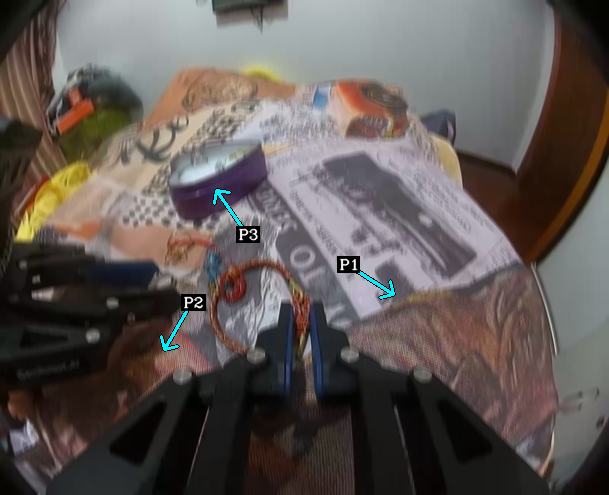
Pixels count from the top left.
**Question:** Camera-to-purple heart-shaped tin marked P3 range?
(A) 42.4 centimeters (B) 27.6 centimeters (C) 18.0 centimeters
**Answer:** (C) 18.0 centimeters

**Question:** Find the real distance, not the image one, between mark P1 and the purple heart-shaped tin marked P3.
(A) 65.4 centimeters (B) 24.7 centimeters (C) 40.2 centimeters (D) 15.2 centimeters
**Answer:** (D) 15.2 centimeters

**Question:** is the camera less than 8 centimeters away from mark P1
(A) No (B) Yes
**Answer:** (A) No

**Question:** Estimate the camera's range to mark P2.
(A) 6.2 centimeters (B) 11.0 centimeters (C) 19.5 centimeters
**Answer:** (B) 11.0 centimeters

